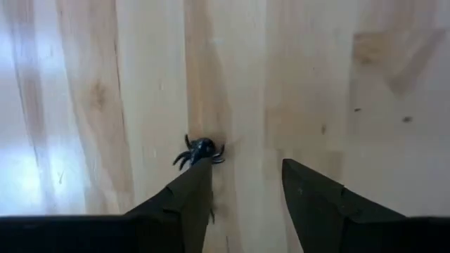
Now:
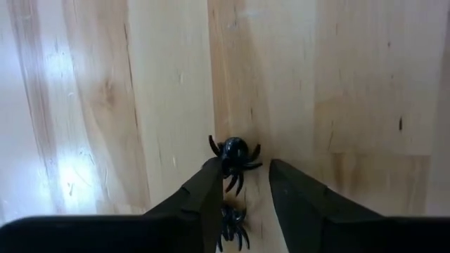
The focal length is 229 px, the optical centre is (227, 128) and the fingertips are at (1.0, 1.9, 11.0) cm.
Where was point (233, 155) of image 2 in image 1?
[203, 151]
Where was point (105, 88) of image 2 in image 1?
[95, 91]
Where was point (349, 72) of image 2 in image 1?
[287, 86]
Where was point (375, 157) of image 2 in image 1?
[307, 152]
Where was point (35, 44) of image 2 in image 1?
[31, 48]
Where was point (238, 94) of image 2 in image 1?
[207, 101]
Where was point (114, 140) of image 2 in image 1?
[102, 135]
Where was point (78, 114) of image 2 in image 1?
[70, 112]
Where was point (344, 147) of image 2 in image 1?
[285, 145]
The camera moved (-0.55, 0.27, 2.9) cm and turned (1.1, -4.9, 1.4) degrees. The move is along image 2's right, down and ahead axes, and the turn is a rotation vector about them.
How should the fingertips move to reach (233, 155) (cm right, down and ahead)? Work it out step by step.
Same point in image 1: (203, 151)
Lens distortion: small
Without the rotation = (203, 151) rotated by (-1.1, 4.9, -1.4) degrees = (223, 156)
Parallax in x = 223 - 233 = -10 px
Pixels from centre = 223 - 227 = -4 px
Depth = (focal length · move right - pixels from centre · move ahead) / parallax = (229 · (-0.55) - (-4) · 2.9) / (-10) = (-125.95 - (-11.6)) / (-10) = -114.35 / (-10) = 11.4 cm
Right of the camera = (x - centre x) · depth / focal length = (233 - 227) · 11.4 / 229 = 0.3 cm
Down from the camera = (y - centre y) · depth / focal length = (155 - 128) · 11.4 / 229 = 1.3 cm
Offset = (right, down, depth) - fingertips = (0.3, 1.3, 11.4) - (1.0, 1.9, 11.0) = (-0.7, -0.6, 0.4) cm
Between the fingers? maybe
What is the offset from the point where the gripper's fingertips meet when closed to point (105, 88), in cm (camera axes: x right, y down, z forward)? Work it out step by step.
Same point in image 1: (95, 91)
Lens distortion: small
Without the rotation = (95, 91) rotated by (-1.1, 4.9, -1.4) degrees = (119, 100)
Parallax in x = 119 - 105 = 14 px
Pixels from centre = 119 - 227 = -108 px
Depth = (focal length · move right - pixels from centre · move ahead) / parallax = (229 · (-0.55) - (-108) · 2.9) / 14 = (-125.95 - (-313.2)) / 14 = 187.25 / 14 = 13.4 cm
Right of the camera = (x - centre x) · depth / focal length = (105 - 227) · 13.4 / 229 = -7.1 cm
Down from the camera = (y - centre y) · depth / focal length = (88 - 128) · 13.4 / 229 = -2.3 cm
Offset = (right, down, depth) - fingertips = (-7.1, -2.3, 13.4) - (1.0, 1.9, 11.0) = (-8.1, -4.2, 2.4) cm
Between the fingers? no
